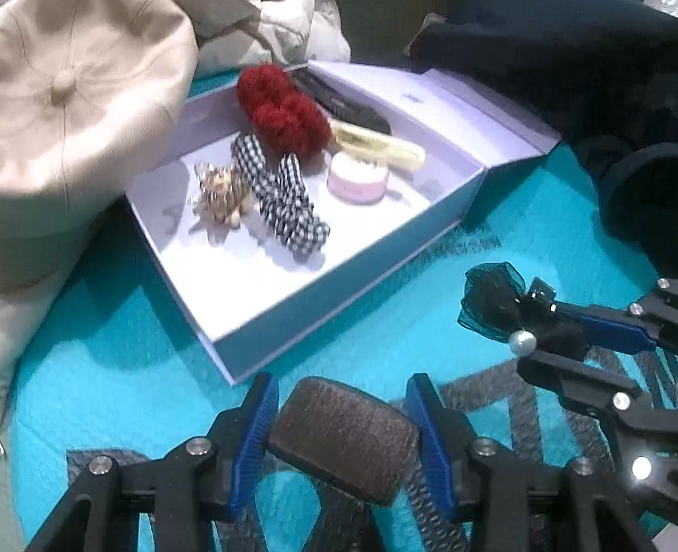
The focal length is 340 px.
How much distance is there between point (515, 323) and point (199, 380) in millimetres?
172

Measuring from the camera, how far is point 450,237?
27.0 cm

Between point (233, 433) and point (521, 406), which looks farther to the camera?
point (521, 406)

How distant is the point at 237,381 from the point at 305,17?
435 millimetres

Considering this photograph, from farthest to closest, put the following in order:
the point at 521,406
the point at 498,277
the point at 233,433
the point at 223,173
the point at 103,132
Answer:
the point at 223,173 > the point at 521,406 > the point at 103,132 > the point at 498,277 > the point at 233,433

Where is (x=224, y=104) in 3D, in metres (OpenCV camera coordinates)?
(-0.110, -0.166, 0.289)

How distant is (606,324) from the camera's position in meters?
0.12

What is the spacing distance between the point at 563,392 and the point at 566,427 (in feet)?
0.38

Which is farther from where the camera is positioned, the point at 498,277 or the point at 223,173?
the point at 223,173

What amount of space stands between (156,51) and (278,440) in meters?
0.27

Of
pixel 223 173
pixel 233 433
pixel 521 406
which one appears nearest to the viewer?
pixel 233 433

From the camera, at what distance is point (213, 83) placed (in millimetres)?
324

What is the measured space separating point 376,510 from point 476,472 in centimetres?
11.3

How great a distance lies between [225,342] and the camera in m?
0.15

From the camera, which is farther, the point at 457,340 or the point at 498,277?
the point at 457,340

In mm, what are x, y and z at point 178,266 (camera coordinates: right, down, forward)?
(-114, -7, 227)

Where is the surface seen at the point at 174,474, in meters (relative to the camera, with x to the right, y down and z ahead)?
(-0.038, 0.045, 0.063)

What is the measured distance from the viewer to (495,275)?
12.9 centimetres

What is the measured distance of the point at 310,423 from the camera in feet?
0.28

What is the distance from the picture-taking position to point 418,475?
0.16 meters

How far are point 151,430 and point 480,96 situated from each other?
21.26 inches

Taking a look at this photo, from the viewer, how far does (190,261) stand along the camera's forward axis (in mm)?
230

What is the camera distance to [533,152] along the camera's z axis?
0.33 metres
